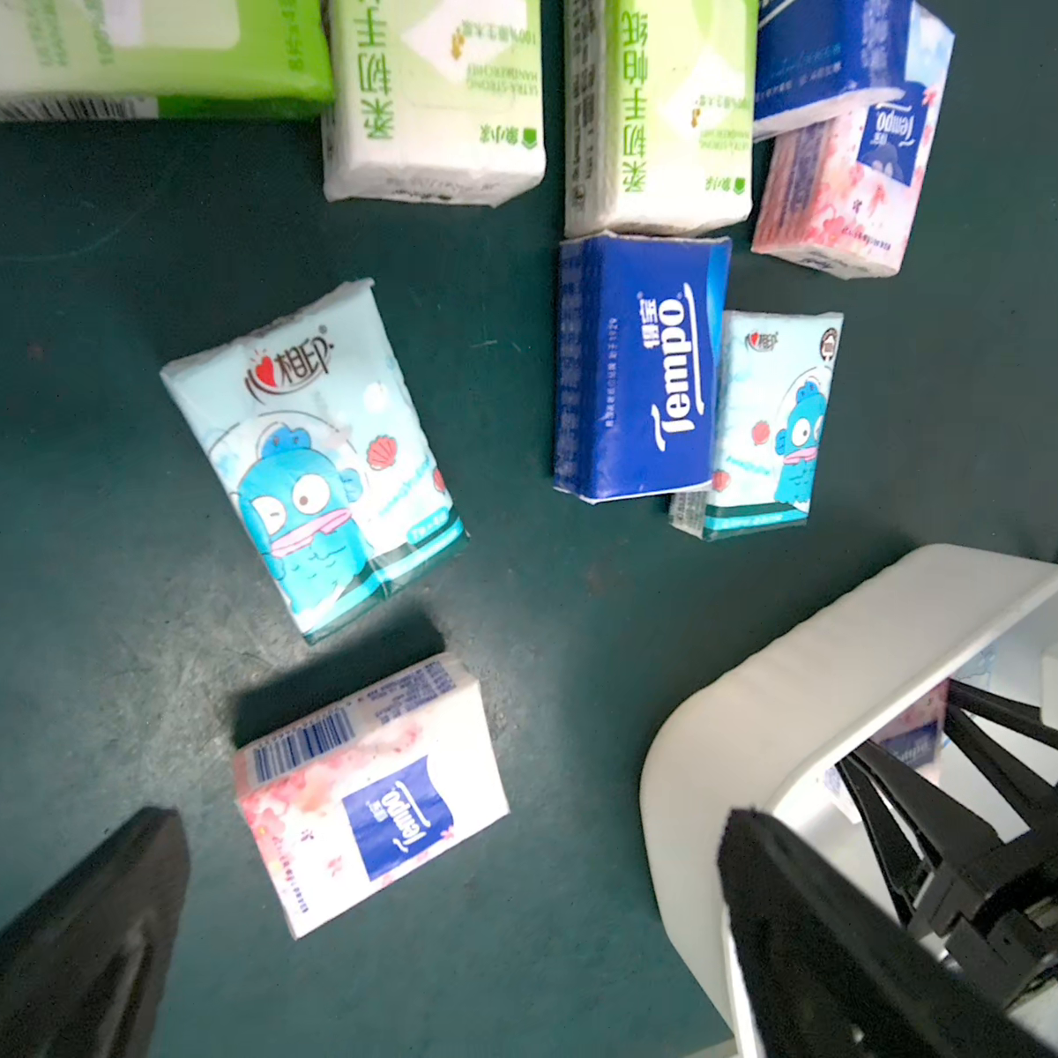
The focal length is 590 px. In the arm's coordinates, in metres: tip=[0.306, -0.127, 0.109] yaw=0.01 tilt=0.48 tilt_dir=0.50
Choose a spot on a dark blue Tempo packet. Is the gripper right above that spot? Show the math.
Dark blue Tempo packet: pixel (637, 288)
Where the gripper would land: (322, 615)
Error right in the picture ≈ 0.089 m
Error up in the picture ≈ 0.088 m
Picture right, in the arm's axes = (cos(yaw), sin(yaw)) = (cos(0.01), sin(0.01)) = (1.000, 0.010)
Picture up, in the arm's axes = (-sin(yaw), cos(yaw)) = (-0.010, 1.000)
Move = error right * picture right + error up * picture up = 0.089 * (1.000, 0.010) + 0.088 * (-0.010, 1.000) = (0.088, 0.089) m
Goal = tip + move = (0.306, -0.127) + (0.088, 0.089) = (0.394, -0.038) m
Distance to move = sqrt(0.088^2 + 0.089^2) = 0.125 m
Lined up (within 0.02 m)? 0.125 >= 0.02, so no
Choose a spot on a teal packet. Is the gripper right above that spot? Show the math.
Teal packet: pixel (297, 402)
Where the gripper would land: (322, 615)
Error right in the picture ≈ -0.008 m
Error up in the picture ≈ 0.062 m
Picture right, in the arm's axes = (cos(yaw), sin(yaw)) = (cos(0.01), sin(0.01)) = (1.000, 0.010)
Picture up, in the arm's axes = (-sin(yaw), cos(yaw)) = (-0.010, 1.000)
Move = error right * picture right + error up * picture up = -0.008 * (1.000, 0.010) + 0.062 * (-0.010, 1.000) = (-0.009, 0.062) m
Goal = tip + move = (0.306, -0.127) + (-0.009, 0.062) = (0.297, -0.065) m
Distance to move = sqrt((-0.009)^2 + 0.062^2) = 0.063 m
Lined up (within 0.02 m)? 0.063 >= 0.02, so no
